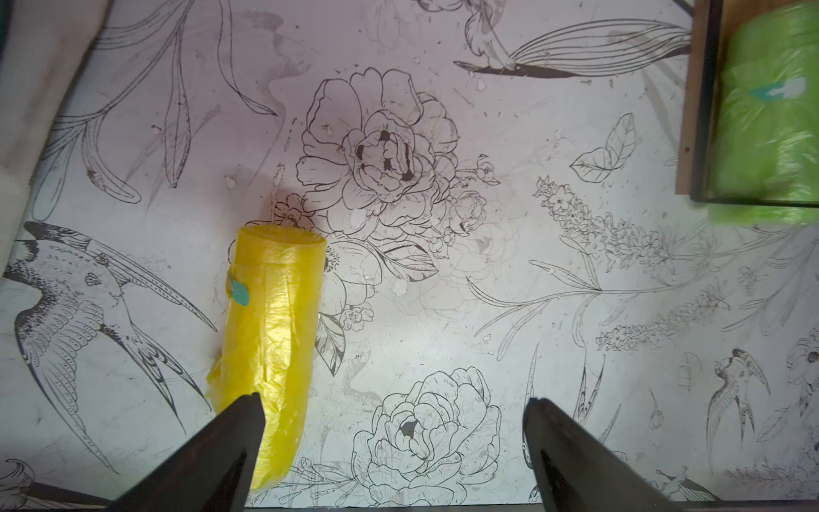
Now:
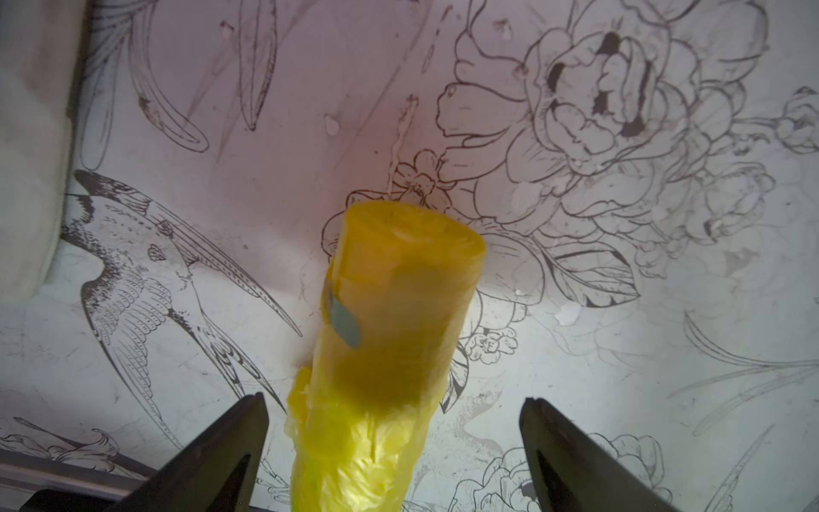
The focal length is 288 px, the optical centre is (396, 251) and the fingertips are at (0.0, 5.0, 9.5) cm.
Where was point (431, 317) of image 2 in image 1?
[293, 282]
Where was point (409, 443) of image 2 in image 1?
[290, 367]
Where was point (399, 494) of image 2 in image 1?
[293, 417]
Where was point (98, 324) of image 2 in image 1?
[28, 348]
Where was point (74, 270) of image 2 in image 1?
[11, 302]
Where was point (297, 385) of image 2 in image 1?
[213, 367]
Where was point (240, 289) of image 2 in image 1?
[165, 300]
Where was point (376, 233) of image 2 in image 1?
[252, 236]
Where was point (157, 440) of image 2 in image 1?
[79, 457]
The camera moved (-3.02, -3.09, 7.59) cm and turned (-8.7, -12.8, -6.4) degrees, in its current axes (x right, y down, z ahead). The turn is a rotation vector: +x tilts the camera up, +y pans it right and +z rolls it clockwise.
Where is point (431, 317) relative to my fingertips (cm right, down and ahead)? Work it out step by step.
Same point in image 1: (293, 282)
Lens distortion: small
With the camera's turn undone = (293, 282) rotated by (8.7, 12.8, 6.4) degrees = (361, 230)
Parallax in y = 230 - 317 = -87 px
Pixels from centre = 230 - 251 = -21 px
Depth = (focal length · move down - pixels from centre · move ahead) / parallax = (288 · (-3.09) - (-21) · 7.59) / (-87) = (-889.92 - (-159.39)) / (-87) = -730.53 / (-87) = 8.4 cm
Right of the camera = (x - centre x) · depth / focal length = (431 - 396) · 8.4 / 288 = 1.0 cm
Down from the camera = (y - centre y) · depth / focal length = (317 - 251) · 8.4 / 288 = 1.9 cm
Offset = (right, down, depth) - fingertips = (1.0, 1.9, 8.4) - (0.0, 5.0, 9.5) = (1.0, -3.1, -1.1) cm
Between the fingers? no
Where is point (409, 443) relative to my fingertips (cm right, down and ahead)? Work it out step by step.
Same point in image 1: (290, 367)
Lens distortion: small
With the camera's turn undone = (290, 367) rotated by (8.7, 12.8, 6.4) degrees = (353, 306)
Parallax in y = 306 - 443 = -137 px
Pixels from centre = 306 - 251 = 55 px
Depth = (focal length · move down - pixels from centre · move ahead) / parallax = (288 · (-3.09) - 55 · 7.59) / (-137) = (-889.92 - 417.45) / (-137) = -1307.37 / (-137) = 9.5 cm
Right of the camera ≈ 0.4 cm
Down from the camera ≈ 6.0 cm
Offset = (right, down, depth) - fingertips = (0.4, 6.0, 9.5) - (0.0, 5.0, 9.5) = (0.4, 1.0, 0.0) cm
Between the fingers? yes
